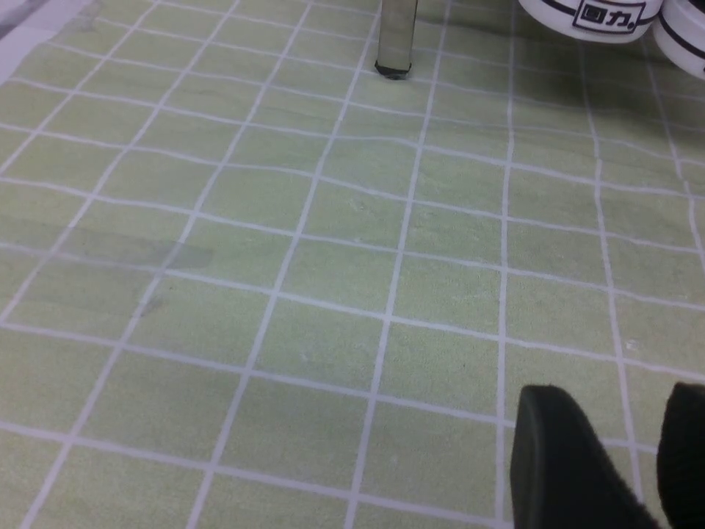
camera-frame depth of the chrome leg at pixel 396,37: 37.5cm
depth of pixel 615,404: 25.2cm
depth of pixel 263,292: 27.2cm
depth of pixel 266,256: 28.6cm
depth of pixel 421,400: 24.4cm
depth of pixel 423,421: 23.8cm
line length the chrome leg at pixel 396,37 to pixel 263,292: 18.3cm
